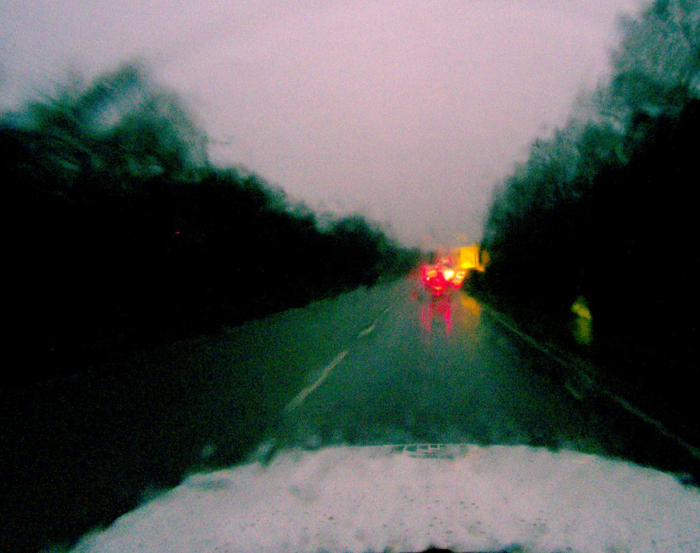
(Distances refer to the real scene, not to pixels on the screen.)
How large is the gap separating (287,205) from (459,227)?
27.8 m

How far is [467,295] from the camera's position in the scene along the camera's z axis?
56154 mm

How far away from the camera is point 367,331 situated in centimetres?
1186

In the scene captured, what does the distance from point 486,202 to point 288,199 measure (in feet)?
90.6

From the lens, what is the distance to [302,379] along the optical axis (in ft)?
22.5

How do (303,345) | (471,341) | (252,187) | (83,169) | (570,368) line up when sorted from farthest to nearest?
(471,341), (252,187), (83,169), (303,345), (570,368)

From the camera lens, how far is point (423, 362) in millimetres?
7581

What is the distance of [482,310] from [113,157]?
45.7 meters

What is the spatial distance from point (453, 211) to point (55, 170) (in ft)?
148

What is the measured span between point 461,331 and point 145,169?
42.7 meters

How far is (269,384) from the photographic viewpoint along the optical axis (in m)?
6.57

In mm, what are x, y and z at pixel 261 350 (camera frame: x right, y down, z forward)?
(-1664, 1423, 9593)

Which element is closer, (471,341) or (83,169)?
(83,169)

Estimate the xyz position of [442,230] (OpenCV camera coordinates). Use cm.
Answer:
(1137, -552, 5677)

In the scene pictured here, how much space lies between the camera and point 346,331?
1173cm

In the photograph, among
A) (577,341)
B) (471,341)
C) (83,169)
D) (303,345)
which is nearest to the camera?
(577,341)

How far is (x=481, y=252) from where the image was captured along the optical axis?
55657 mm

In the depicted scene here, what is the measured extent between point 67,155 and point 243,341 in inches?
446

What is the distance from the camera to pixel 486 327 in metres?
55.5

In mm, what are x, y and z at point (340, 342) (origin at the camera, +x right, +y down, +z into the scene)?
(-171, 1389, 10165)

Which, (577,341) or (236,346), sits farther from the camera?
(236,346)

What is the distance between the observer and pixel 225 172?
2769 centimetres

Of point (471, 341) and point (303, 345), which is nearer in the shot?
point (303, 345)
